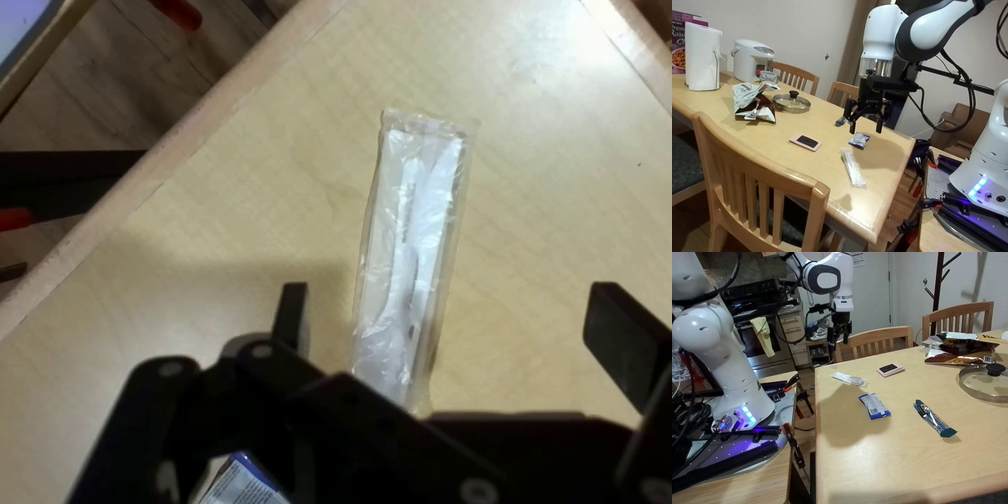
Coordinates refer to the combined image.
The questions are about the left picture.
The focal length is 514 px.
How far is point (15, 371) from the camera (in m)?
0.36
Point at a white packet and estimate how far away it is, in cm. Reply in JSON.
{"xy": [408, 266], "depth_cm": 31.9}
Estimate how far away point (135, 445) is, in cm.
8.6
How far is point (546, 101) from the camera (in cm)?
29.3
